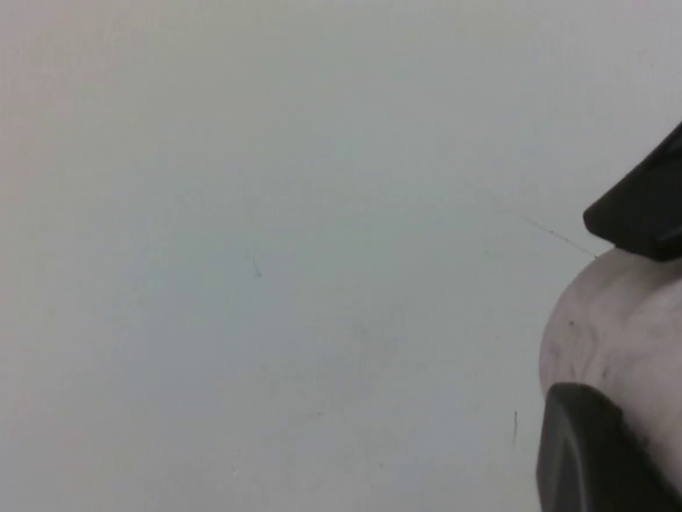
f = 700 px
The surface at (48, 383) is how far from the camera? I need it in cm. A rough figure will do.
53 cm.

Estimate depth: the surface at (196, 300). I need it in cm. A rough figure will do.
54 cm.

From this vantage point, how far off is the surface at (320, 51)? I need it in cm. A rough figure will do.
55 cm.

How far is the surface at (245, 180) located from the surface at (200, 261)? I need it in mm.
71 mm.

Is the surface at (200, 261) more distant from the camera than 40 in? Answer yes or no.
No.

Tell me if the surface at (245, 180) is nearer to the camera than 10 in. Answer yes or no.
No.

